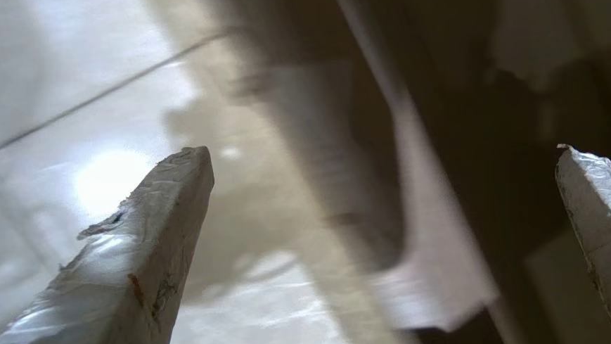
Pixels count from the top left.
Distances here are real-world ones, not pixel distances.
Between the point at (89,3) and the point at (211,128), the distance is 17 cm.
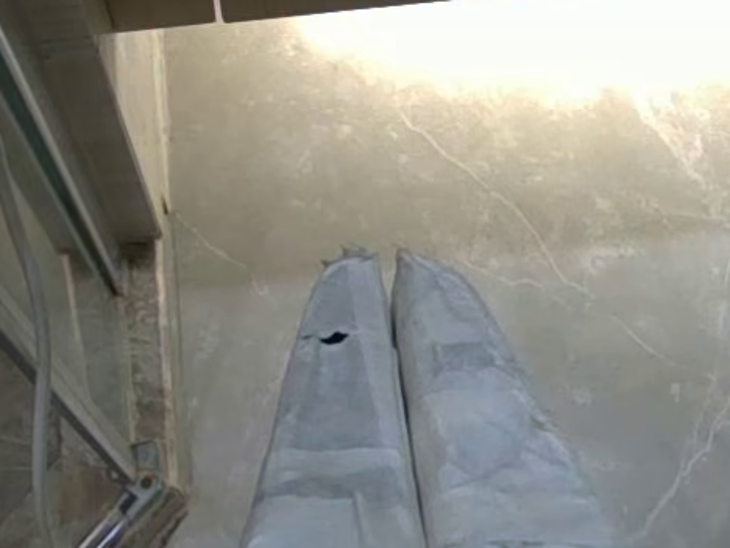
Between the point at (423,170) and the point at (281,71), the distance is 14 cm.
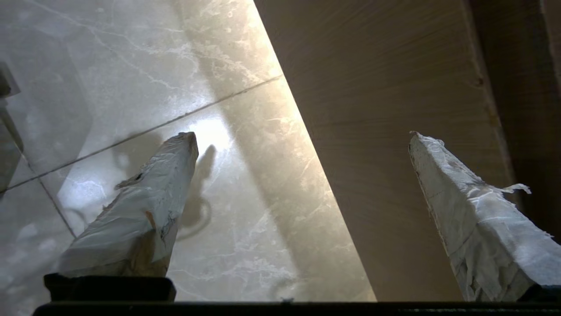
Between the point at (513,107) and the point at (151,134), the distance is 53 cm.
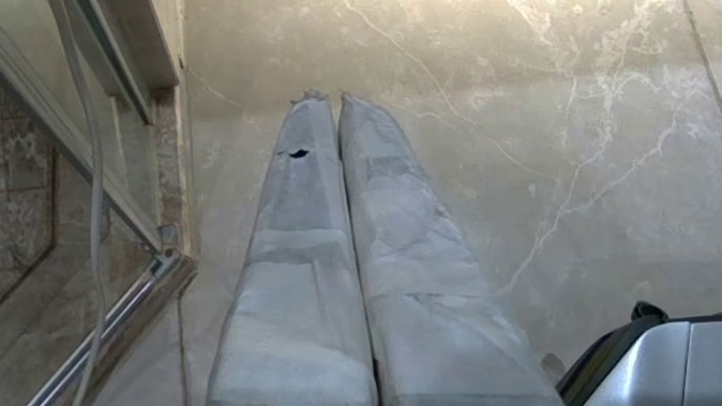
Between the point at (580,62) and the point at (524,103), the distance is 8 cm.
